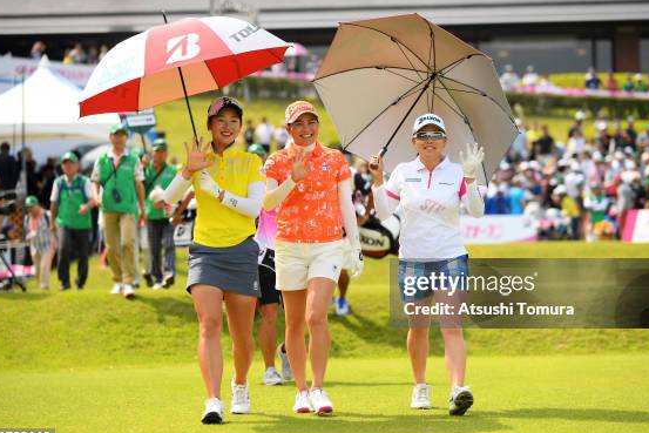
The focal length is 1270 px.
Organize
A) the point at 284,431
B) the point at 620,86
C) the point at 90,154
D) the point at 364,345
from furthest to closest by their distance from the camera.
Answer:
the point at 620,86, the point at 90,154, the point at 364,345, the point at 284,431

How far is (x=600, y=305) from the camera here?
16.2m

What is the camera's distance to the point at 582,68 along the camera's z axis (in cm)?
5779

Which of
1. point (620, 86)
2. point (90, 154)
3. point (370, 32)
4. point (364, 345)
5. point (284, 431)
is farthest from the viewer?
point (620, 86)

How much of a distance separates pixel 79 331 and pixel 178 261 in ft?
25.8

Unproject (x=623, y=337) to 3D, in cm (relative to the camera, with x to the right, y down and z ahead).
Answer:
(380, 154, 1608)

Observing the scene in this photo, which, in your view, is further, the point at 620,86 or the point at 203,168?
the point at 620,86

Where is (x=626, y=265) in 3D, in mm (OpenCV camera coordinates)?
(4244, 694, 17812)

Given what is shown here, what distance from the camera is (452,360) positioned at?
9346 mm

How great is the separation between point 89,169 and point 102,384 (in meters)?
19.3

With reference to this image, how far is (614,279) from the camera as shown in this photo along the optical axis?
16594 mm

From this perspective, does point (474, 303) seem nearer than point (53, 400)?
No

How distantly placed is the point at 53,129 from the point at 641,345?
37.6 ft

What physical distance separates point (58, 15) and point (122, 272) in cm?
4787

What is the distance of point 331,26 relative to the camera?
59479mm

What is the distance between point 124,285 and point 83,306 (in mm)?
666

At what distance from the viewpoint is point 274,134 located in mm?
40963

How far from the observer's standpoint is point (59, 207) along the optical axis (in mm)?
18611

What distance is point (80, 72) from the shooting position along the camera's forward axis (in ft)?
117

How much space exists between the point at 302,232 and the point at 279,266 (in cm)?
32

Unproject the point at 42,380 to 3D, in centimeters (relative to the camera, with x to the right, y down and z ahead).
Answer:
(-285, 166, 1281)

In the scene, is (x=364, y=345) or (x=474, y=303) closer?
(x=474, y=303)

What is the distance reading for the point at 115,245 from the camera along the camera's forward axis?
16.8m
